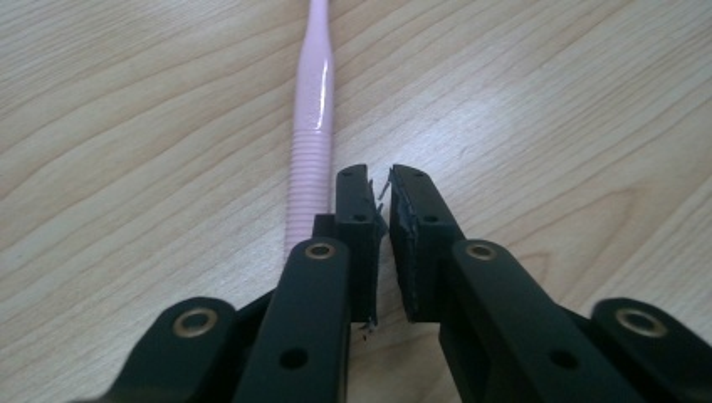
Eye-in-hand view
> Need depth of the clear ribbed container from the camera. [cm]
no clear ribbed container in this image
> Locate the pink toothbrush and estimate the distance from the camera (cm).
column 314, row 126, 12.3 cm
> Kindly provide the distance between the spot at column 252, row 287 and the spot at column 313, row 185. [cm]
3.6
